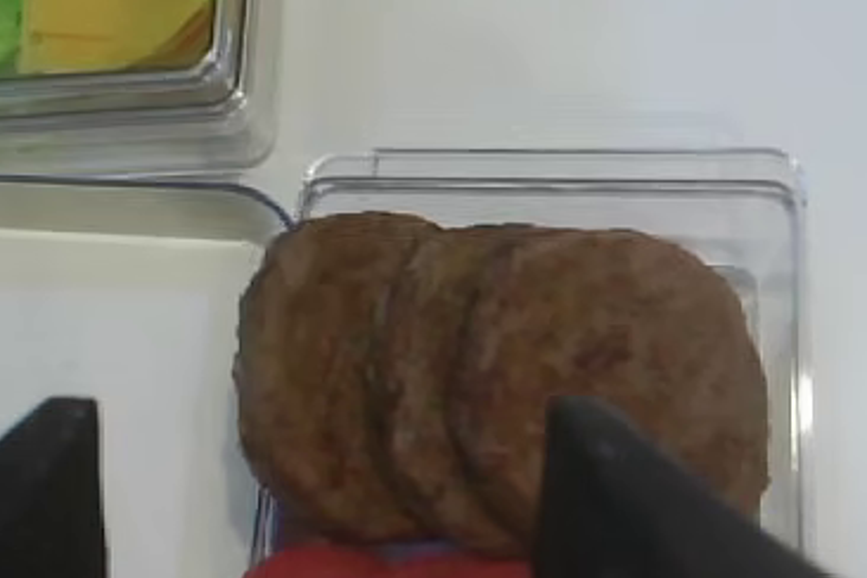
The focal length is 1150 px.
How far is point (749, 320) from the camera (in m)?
0.321
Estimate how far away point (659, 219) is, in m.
0.314
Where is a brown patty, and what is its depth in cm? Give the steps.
Position in the image: (609, 316)
Opposite edges: (450, 396), (758, 360)
Span in pixels = √((758 - 450)² + (396 - 360)²) = 310 px
True span ≈ 8.6 cm
Distance from the camera = focal length × true span / span in pixels = 1150 × 8.6 / 310 = 31.9 cm
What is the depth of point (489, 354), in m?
0.290
